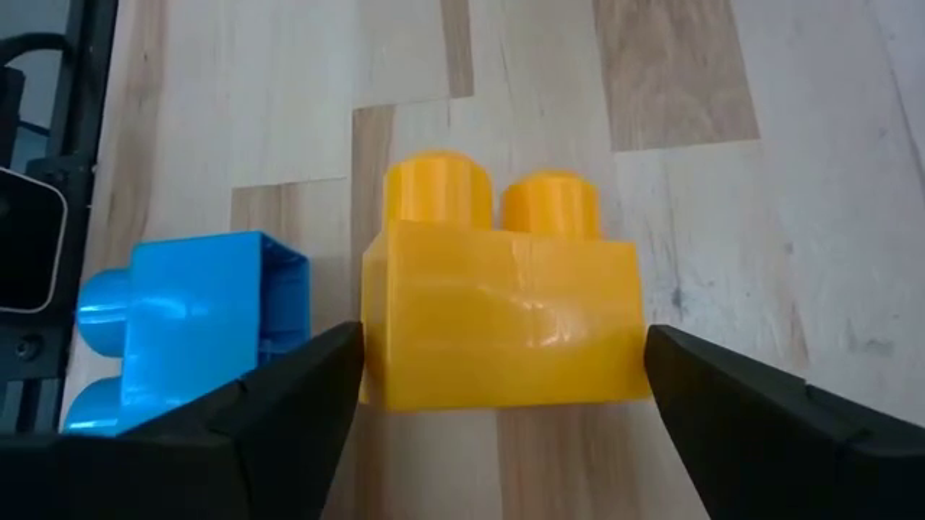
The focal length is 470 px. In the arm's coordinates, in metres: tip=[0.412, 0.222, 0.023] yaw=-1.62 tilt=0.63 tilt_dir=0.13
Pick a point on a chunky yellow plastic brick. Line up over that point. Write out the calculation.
Chunky yellow plastic brick: pixel (499, 314)
Where the gripper would land: (508, 340)
Gap right in the image ≈ -0.001 m
Gap up in the image ≈ 0.006 m
Image right, in the arm's axes = (cos(yaw), sin(yaw)) = (cos(-1.62), sin(-1.62)) = (-0.049, -0.999)
Image up, in the arm's axes = (-sin(yaw), cos(yaw)) = (0.999, -0.049)
Move = gap right · image right + gap up · image up = -0.001 · (-0.049, -0.999) + 0.006 · (0.999, -0.049) = (0.006, 0.001) m
Goal = tip + move = (0.412, 0.222) + (0.006, 0.001) = (0.418, 0.223) m
Length of the move = √(0.006² + 0.001²) = 0.006 m
Lined up before the move (within 0.02 m)? 0.006 < 0.02, so yes
